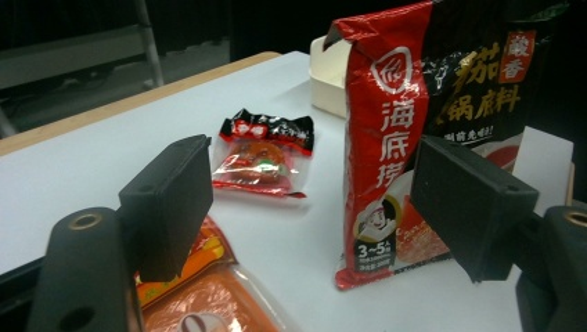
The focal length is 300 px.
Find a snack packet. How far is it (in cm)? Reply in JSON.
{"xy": [263, 148], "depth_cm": 33.8}
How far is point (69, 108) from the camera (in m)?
1.660
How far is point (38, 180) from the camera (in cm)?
30.7
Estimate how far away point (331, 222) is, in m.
0.288
